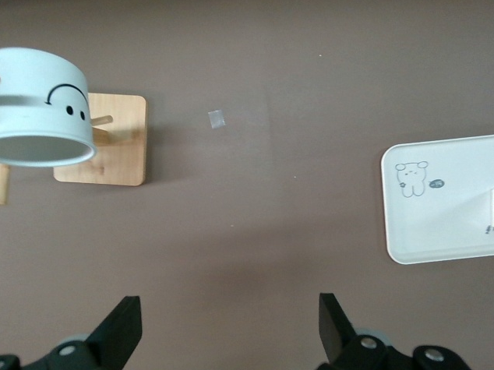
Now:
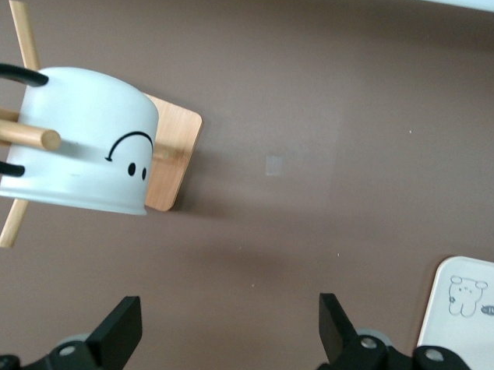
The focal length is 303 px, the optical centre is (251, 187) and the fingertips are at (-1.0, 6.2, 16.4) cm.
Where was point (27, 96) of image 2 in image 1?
out of view
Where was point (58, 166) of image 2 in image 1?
[11, 112]
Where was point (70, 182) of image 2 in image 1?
[24, 122]
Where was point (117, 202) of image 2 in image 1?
[65, 133]
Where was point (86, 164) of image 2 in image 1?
[32, 108]
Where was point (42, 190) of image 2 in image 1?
[6, 131]
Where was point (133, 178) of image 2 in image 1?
[73, 117]
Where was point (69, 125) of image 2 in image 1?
[11, 83]
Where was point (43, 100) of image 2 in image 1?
out of view
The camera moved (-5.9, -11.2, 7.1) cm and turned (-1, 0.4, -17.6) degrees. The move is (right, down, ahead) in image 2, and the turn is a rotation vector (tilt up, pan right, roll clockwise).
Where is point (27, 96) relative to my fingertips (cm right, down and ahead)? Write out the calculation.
Same point in image 1: out of view, so can't triangulate
Estimated depth ≈ 18.8 cm
Right of the camera ≈ -14.1 cm
Down from the camera ≈ -5.7 cm
Offset = (right, down, depth) - fingertips = (-14.1, -5.7, 18.8) - (-1.0, 6.2, 16.4) = (-13.1, -11.9, 2.4) cm
Would closing now pinch that exact spot? no
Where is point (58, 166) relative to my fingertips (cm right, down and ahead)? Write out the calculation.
Same point in image 1: (11, 112)
Lens distortion: small
Without the rotation = (11, 112) rotated by (1, -0.4, 17.6) degrees = (41, 36)
Parallax in y = 36 - 166 = -130 px
Pixels from centre = 36 - 187 = -151 px
Depth = (focal length × move down - pixels from centre × move ahead) / parallax = (303 × (-11.2) - (-151) × 7.1) / (-130) = (-3393.6 - (-1072.1)) / (-130) = -2321.5 / (-130) = 17.9 cm
Right of the camera ≈ -11.6 cm
Down from the camera ≈ -1.2 cm
Offset = (right, down, depth) - fingertips = (-11.6, -1.2, 17.9) - (-1.0, 6.2, 16.4) = (-10.6, -7.4, 1.5) cm
Would closing now pinch that exact spot? no
